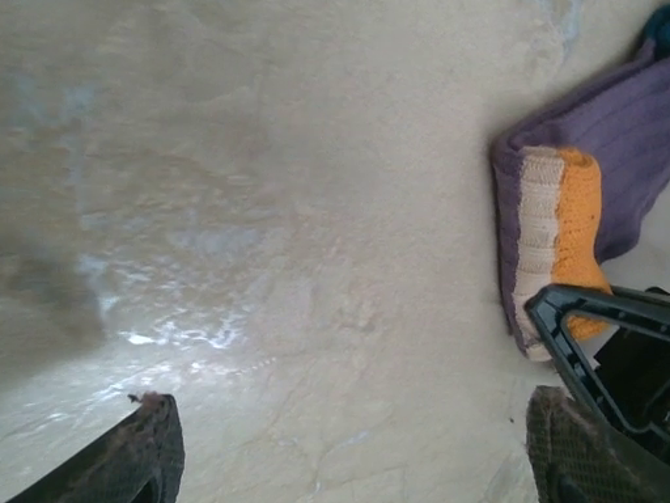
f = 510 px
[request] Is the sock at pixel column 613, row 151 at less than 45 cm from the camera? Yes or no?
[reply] Yes
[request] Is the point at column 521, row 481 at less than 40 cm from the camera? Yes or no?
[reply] Yes
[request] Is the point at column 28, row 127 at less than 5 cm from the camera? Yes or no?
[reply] No
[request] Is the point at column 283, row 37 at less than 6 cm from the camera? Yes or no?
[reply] No
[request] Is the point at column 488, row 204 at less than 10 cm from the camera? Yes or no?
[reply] No
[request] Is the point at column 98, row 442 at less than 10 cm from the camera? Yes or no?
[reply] Yes
